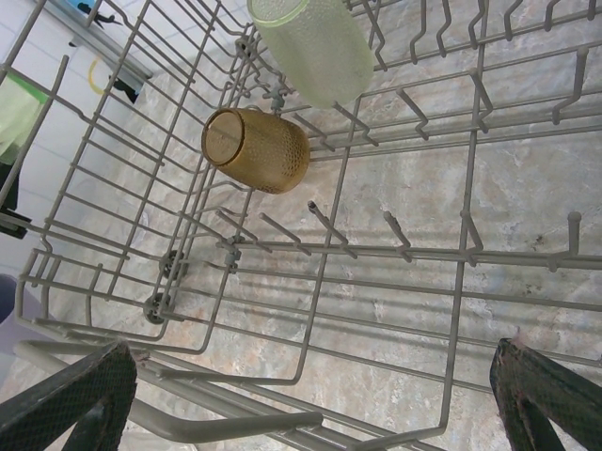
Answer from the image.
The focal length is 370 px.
For alignment with the amber cup seen at <256, 148>, would you move the gripper left or right? Answer: Left.
I want to know the distance between the gripper fingertips and the pale cup seen at <310, 42>. Use cm. A rough figure will do. Spell it out. Answer: Twenty-six centimetres.
Advance the TCP 52 centimetres along its approach direction: would it remain short of the amber cup seen at <256, 148>? Return a boolean. Answer: False
